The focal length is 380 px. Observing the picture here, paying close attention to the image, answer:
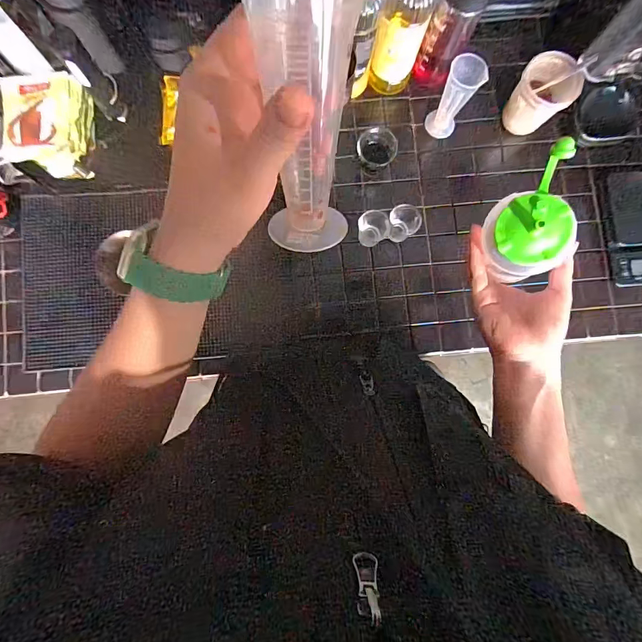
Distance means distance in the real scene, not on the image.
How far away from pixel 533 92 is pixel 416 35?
20.5 centimetres

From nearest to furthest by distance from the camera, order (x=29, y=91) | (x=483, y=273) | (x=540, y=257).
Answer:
(x=540, y=257) < (x=483, y=273) < (x=29, y=91)

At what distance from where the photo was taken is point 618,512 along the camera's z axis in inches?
61.21

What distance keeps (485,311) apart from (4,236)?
755mm

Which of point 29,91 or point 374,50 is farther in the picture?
point 374,50

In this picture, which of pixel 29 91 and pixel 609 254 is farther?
pixel 609 254

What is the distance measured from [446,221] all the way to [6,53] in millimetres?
683

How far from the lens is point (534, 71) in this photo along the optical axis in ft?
1.93

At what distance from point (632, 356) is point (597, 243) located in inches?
41.93

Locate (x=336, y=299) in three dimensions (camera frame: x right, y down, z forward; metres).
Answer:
(0.027, -0.037, 0.644)

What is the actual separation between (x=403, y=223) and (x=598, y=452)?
5.049 feet

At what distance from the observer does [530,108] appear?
24.14 inches

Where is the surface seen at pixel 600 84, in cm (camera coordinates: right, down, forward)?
(46.0, -39.0, 62.6)

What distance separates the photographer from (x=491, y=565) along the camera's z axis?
0.996ft

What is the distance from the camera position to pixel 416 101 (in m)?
0.69

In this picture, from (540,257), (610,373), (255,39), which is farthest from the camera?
(610,373)

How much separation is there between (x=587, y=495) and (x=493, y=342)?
1717 millimetres

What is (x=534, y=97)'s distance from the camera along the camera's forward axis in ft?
1.98

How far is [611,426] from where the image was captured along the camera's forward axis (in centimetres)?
154.4

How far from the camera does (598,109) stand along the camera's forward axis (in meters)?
0.64

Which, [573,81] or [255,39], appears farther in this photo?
[573,81]

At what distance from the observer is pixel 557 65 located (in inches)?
22.80

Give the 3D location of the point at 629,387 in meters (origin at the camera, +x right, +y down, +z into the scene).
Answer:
(1.210, 0.260, 1.490)
